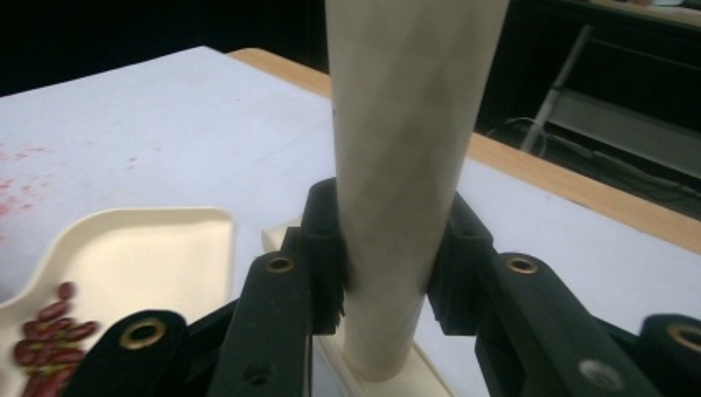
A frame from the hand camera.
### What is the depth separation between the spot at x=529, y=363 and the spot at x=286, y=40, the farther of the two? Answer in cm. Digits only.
144.3

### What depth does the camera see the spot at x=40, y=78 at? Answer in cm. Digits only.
89.8

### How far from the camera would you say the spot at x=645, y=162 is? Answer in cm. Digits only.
159.1

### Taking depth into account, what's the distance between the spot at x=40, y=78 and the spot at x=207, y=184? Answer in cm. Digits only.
92.8

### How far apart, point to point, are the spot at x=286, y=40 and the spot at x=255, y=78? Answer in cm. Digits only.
114.3

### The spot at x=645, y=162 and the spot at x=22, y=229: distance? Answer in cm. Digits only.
205.6

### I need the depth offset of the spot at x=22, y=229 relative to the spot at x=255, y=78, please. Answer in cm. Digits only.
-22.8

